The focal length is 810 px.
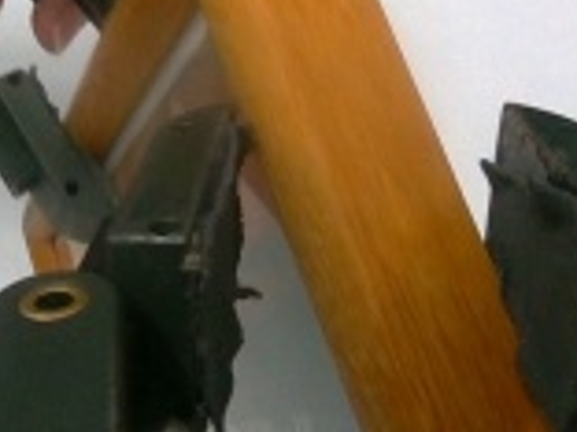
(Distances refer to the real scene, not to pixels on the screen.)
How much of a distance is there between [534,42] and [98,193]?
11.89 inches

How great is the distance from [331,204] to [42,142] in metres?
0.100

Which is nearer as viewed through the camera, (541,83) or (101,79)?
(101,79)

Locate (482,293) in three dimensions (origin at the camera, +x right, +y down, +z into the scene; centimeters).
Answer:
(2.2, 0.9, 9.4)

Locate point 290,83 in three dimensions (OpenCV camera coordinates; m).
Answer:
(0.000, -0.016, 0.093)

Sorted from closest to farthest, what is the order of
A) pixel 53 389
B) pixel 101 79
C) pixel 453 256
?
1. pixel 53 389
2. pixel 453 256
3. pixel 101 79

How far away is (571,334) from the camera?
8.2 centimetres

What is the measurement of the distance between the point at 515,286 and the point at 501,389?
12mm

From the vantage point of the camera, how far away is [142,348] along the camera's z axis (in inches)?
3.01

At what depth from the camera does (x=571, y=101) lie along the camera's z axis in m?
0.381

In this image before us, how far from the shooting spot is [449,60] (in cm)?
39.6

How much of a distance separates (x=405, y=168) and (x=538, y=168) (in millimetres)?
15

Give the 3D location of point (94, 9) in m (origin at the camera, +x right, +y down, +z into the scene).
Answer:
(-0.050, -0.053, 0.202)

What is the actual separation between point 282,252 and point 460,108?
0.934 ft

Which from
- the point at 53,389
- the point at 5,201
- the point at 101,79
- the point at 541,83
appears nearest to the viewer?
the point at 53,389

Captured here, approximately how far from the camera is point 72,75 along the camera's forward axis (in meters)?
0.382

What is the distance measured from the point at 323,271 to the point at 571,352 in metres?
0.027

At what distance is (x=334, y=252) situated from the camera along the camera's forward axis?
0.298 feet

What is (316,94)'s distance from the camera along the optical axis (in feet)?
0.306

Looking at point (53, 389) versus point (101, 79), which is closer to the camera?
point (53, 389)

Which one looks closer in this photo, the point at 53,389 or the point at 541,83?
the point at 53,389

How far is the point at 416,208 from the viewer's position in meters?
0.094

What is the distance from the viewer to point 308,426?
0.119 meters
